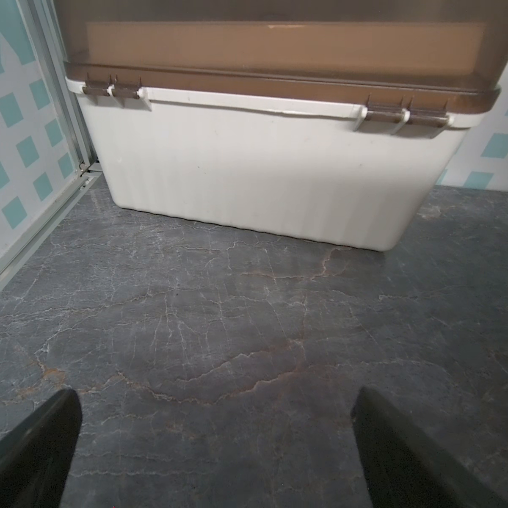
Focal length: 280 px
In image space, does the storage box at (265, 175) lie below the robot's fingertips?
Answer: No.
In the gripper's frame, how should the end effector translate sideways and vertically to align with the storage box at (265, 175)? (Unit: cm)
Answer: Right by 4.5 cm and up by 2.8 cm.
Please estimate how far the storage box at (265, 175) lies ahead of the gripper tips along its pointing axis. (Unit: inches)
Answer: 7.2 in.
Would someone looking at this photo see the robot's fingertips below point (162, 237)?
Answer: Yes.
